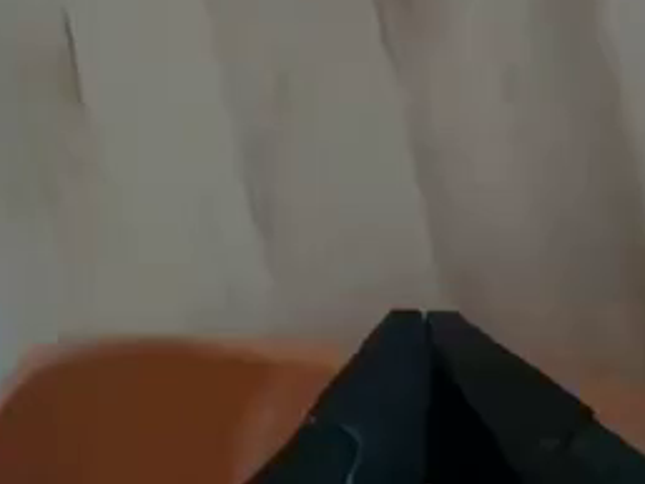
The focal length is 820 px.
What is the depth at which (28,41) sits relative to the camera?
0.798ft

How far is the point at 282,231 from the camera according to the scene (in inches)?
8.19

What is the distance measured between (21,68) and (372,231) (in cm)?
12.4

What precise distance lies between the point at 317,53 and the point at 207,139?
38mm

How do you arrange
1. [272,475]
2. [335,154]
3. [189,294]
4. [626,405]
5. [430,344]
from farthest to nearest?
1. [189,294]
2. [335,154]
3. [626,405]
4. [430,344]
5. [272,475]

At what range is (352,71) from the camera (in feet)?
0.647

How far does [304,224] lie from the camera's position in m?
0.205

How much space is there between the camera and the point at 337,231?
0.201 metres

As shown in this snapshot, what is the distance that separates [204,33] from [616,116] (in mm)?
108

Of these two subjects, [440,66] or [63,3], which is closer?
[440,66]

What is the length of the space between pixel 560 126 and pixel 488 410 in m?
0.114

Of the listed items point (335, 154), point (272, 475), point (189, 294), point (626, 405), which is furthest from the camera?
point (189, 294)

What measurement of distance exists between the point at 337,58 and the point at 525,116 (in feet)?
0.160

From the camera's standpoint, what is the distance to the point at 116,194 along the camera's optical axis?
23.1cm

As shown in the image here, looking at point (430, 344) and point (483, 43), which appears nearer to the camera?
point (430, 344)

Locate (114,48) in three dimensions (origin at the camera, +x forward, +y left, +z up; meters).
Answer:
(0.229, 0.059, 0.055)

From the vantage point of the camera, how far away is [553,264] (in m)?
0.178

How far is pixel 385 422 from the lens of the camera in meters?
0.073

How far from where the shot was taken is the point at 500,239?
0.601 ft

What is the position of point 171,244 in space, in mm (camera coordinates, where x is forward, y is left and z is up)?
(224, 41, 0)

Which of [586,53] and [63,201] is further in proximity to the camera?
[63,201]

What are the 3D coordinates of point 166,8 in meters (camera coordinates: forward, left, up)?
(0.220, 0.042, 0.064)

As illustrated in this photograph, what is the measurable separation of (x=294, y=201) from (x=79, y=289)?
0.075 meters
